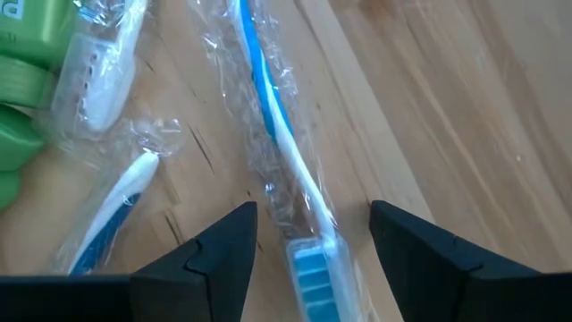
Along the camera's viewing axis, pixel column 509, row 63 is 104mm out.
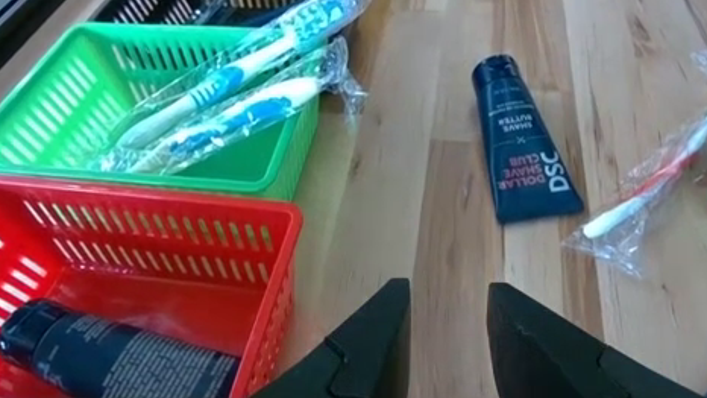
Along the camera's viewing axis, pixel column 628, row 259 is 223mm out.
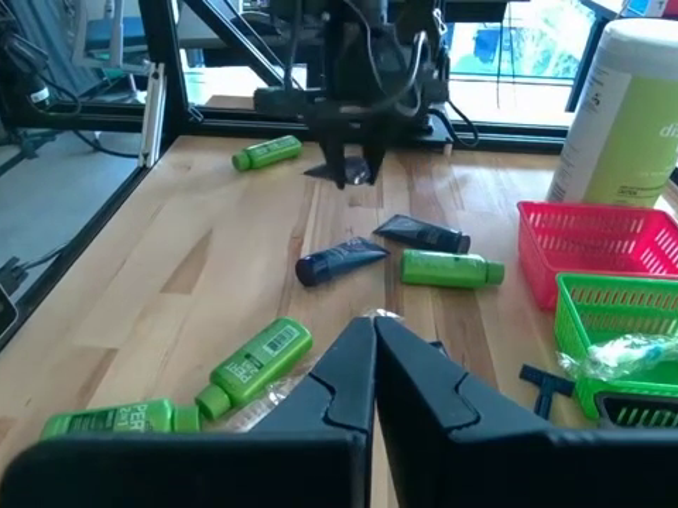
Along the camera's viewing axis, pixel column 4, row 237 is 1762mm out.
